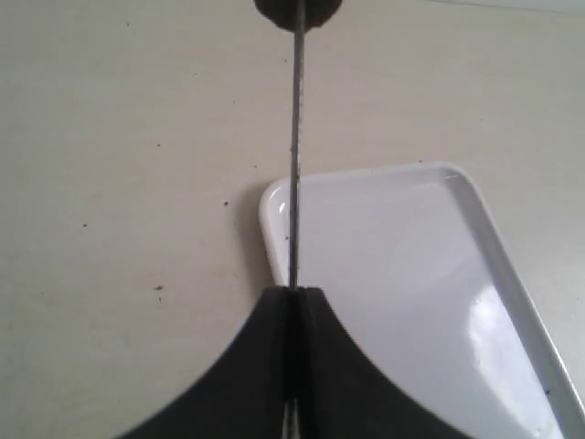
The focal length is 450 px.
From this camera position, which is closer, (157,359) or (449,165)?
(157,359)

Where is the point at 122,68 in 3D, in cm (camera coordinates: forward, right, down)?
(34.6, -12.8, -10.0)

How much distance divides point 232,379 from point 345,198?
0.279m

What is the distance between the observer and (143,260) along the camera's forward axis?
11.01 inches

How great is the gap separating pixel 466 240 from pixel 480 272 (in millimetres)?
27

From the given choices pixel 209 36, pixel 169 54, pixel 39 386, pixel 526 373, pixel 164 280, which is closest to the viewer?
pixel 39 386

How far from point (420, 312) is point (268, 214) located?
128mm

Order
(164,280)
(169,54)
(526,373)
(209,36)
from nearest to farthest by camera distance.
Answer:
(164,280)
(526,373)
(169,54)
(209,36)

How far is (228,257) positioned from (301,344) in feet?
0.684

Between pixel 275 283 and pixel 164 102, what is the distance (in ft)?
0.527

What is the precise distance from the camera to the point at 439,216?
366 millimetres

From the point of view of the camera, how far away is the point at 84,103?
320mm

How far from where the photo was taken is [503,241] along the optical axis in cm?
36.5

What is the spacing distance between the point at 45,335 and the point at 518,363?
1.012 feet

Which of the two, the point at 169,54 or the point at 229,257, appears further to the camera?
the point at 169,54

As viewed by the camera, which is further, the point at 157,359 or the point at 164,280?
the point at 164,280

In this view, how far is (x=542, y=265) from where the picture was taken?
0.376 meters

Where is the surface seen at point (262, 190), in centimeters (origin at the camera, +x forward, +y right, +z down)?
(32.9, -2.1, -0.6)

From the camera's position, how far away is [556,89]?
0.504 metres

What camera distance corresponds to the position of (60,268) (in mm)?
263

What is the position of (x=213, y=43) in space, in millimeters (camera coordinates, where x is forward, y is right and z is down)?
(386, -66, -133)

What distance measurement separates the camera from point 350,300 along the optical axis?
12.11 inches

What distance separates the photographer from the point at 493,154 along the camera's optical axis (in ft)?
1.386
